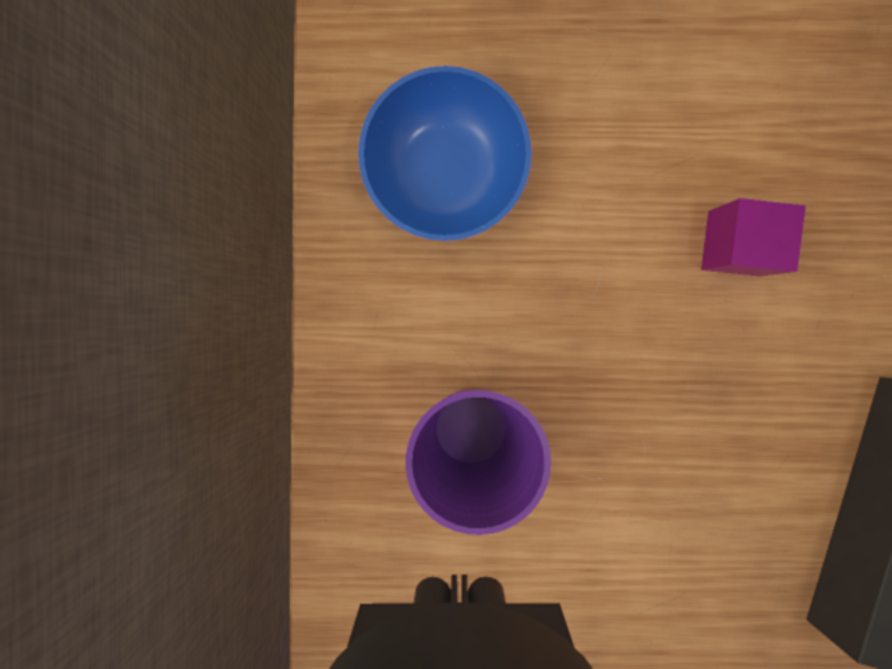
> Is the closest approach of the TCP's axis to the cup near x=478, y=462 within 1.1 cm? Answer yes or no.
no
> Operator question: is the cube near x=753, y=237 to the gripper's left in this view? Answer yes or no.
no
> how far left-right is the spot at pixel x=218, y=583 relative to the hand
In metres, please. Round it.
0.20 m left
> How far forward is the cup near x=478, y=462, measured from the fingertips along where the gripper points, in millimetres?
about 175 mm
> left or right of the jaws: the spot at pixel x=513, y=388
right
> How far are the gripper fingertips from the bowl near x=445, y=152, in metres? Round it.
about 0.25 m
